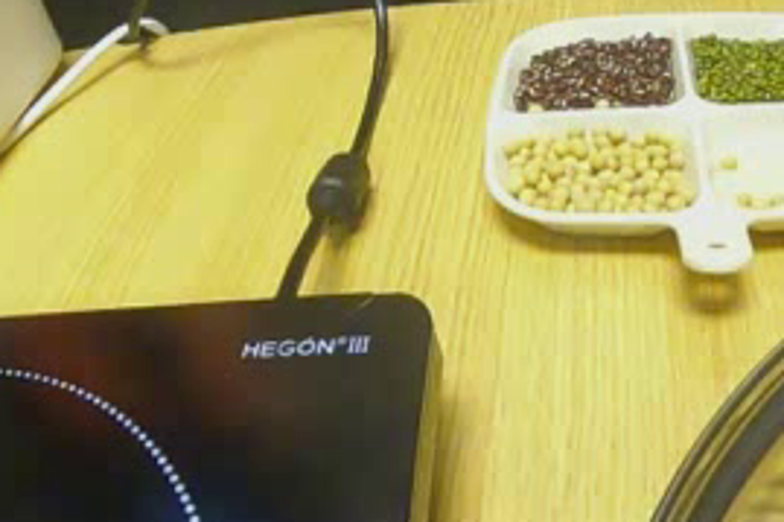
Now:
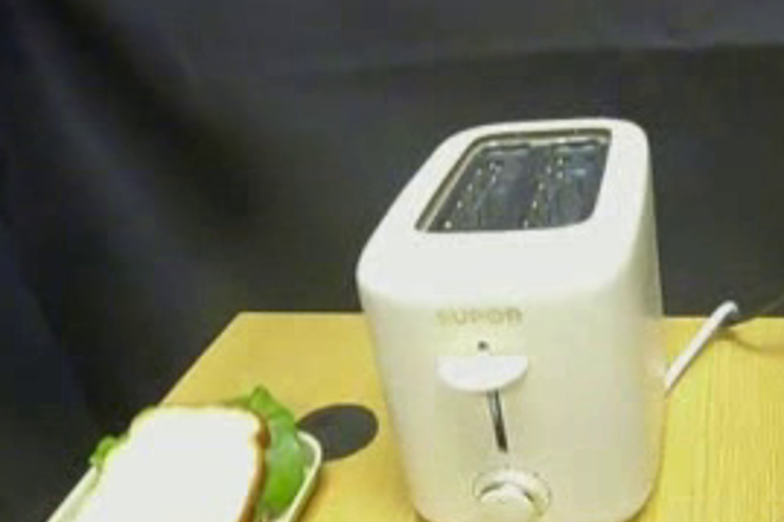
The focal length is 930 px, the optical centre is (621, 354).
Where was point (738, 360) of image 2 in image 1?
[130, 81]
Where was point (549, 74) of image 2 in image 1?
out of view
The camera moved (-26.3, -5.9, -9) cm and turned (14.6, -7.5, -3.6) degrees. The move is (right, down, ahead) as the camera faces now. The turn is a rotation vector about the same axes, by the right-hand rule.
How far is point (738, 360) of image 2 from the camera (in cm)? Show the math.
In image 1: (130, 81)
Lens distortion: too large to triangulate
Estimated depth ≈ 56.5 cm
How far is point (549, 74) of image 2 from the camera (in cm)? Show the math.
In image 1: out of view, so can't triangulate
Estimated depth ≈ 59.4 cm
